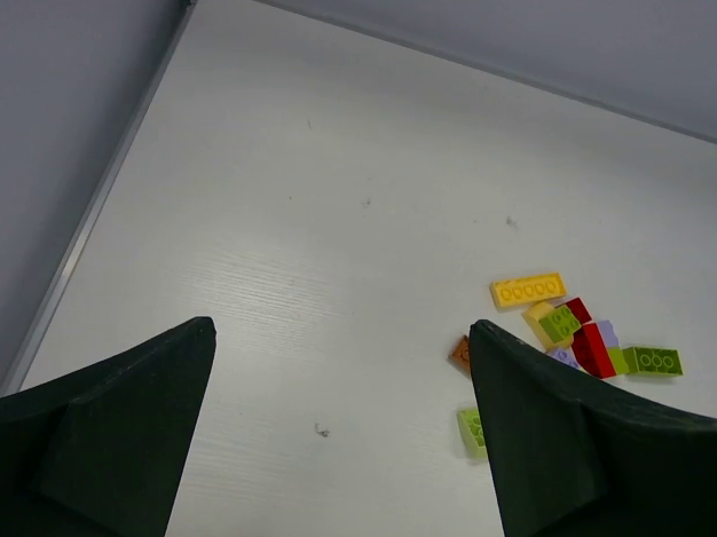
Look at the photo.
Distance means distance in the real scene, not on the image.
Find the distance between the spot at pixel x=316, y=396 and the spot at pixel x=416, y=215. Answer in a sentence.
I'd say 249 mm.
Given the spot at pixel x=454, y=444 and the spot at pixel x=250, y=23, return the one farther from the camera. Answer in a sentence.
It's the spot at pixel x=250, y=23.
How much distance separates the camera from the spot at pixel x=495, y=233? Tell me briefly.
Somewhere near 571 mm.
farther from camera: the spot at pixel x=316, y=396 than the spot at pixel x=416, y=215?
no
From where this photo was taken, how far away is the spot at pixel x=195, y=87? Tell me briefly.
Estimated at 562 mm.
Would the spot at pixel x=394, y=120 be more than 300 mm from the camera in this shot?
yes
